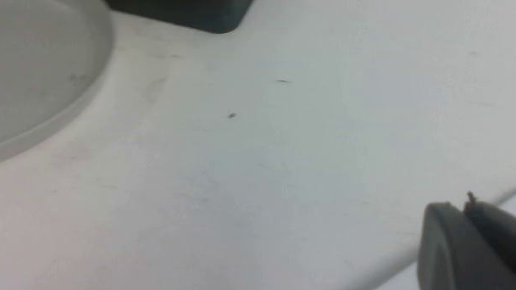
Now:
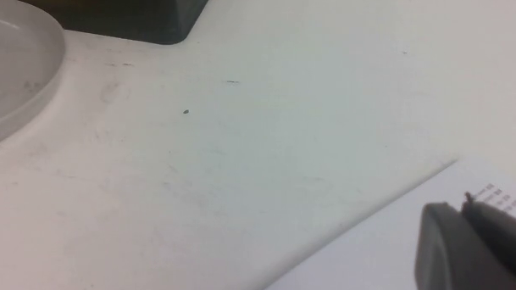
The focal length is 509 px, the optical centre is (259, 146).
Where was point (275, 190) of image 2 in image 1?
[319, 215]
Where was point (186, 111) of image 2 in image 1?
[232, 115]
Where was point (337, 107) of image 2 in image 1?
[394, 118]
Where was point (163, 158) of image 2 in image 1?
[204, 168]
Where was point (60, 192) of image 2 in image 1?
[100, 201]
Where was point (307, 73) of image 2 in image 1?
[364, 74]
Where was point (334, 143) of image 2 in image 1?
[387, 162]
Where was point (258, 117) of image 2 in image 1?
[307, 126]
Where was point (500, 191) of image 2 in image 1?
out of view
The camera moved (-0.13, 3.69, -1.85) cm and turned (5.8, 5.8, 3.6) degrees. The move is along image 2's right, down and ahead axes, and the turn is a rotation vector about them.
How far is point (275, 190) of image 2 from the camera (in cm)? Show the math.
Same point in image 1: (319, 215)
Lens distortion: small
Without the rotation = (319, 215) rotated by (-5.8, -5.8, -3.6) degrees = (274, 265)
Shift in y = 265 - 190 = 75 px
Pixels from centre = 265 - 146 = 119 px
Depth = (focal length * move down - pixels from centre * move ahead) / shift = (509 * 3.69 - 119 * (-1.85)) / 75 = (1878.21 - (-220.15)) / 75 = 2098.36 / 75 = 28.0 cm
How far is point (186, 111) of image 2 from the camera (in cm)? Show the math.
Same point in image 1: (232, 115)
Lens distortion: small
Without the rotation = (232, 115) rotated by (-5.8, -5.8, -3.6) degrees = (180, 170)
Shift in y = 170 - 111 = 59 px
Pixels from centre = 170 - 146 = 24 px
Depth = (focal length * move down - pixels from centre * move ahead) / shift = (509 * 3.69 - 24 * (-1.85)) / 59 = (1878.21 - (-44.4)) / 59 = 1922.61 / 59 = 32.6 cm
